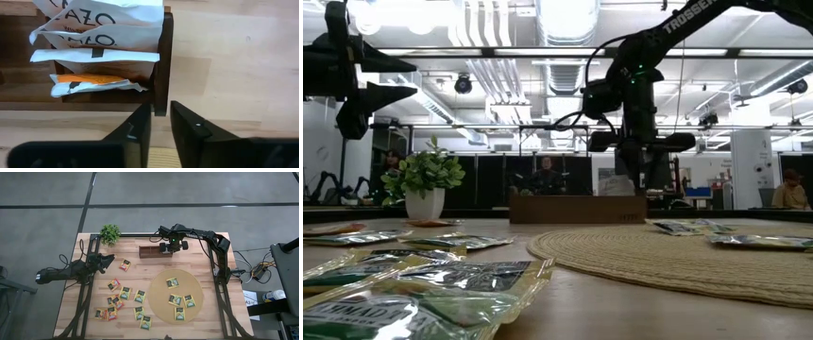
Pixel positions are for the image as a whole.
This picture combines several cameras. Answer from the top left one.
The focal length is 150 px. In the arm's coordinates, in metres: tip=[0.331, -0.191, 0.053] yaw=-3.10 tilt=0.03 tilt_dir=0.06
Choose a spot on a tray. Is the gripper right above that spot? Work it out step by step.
Tray: pixel (163, 60)
Where the gripper would land: (162, 103)
Gap right in the image ~ -0.001 m
Gap up in the image ~ 0.034 m
Image right, in the arm's axes = (cos(yaw), sin(yaw)) = (cos(-3.10), sin(-3.10)) = (-0.999, -0.042)
Image up, in the arm's axes = (-sin(yaw), cos(yaw)) = (0.042, -0.999)
Move = gap right * image right + gap up * image up = -0.001 * (-0.999, -0.042) + 0.034 * (0.042, -0.999) = (0.002, -0.034) m
New position = tip + move = (0.331, -0.191) + (0.002, -0.034) = (0.333, -0.225) m
Length of the move = sqrt(0.002**2 + (-0.034)**2) = 0.034 m
Lined up (within 0.02 m)? 0.034 >= 0.02, so no
